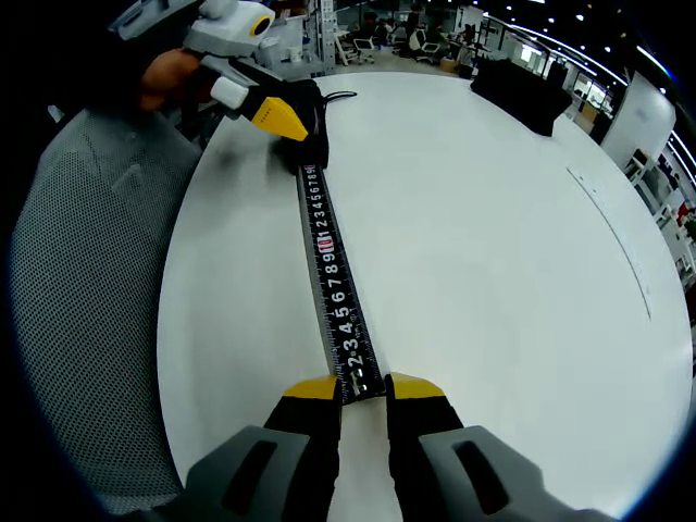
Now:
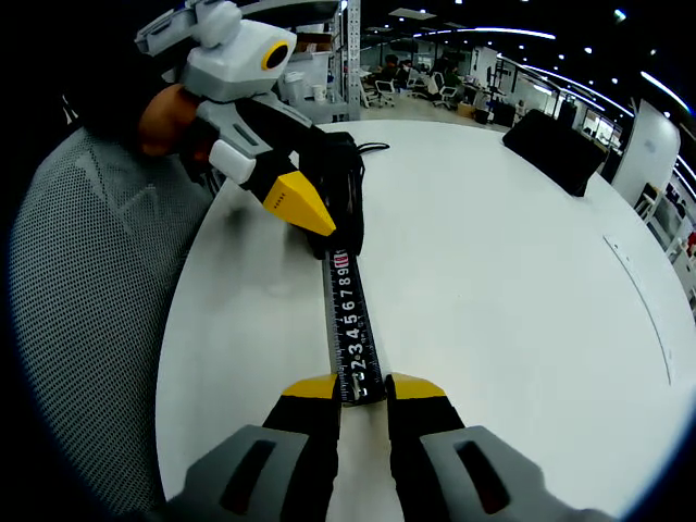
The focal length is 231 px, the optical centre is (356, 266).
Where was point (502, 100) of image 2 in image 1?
[488, 56]
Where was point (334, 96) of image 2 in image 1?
[311, 56]
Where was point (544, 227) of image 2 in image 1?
[499, 152]
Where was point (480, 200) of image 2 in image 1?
[435, 129]
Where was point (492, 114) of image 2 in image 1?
[476, 70]
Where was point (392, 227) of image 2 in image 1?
[353, 149]
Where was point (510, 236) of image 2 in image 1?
[461, 154]
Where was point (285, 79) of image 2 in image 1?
[260, 46]
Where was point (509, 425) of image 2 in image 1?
[461, 294]
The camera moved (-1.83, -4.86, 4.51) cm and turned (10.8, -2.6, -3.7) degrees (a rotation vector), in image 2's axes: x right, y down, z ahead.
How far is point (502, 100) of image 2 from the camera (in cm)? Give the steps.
Match in image 1: (488, 56)
Lens distortion: too large to triangulate
Depth ≈ 320.5 cm
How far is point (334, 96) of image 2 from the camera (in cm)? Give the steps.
Match in image 1: (311, 56)
Lens distortion: too large to triangulate
Depth ≈ 94.7 cm
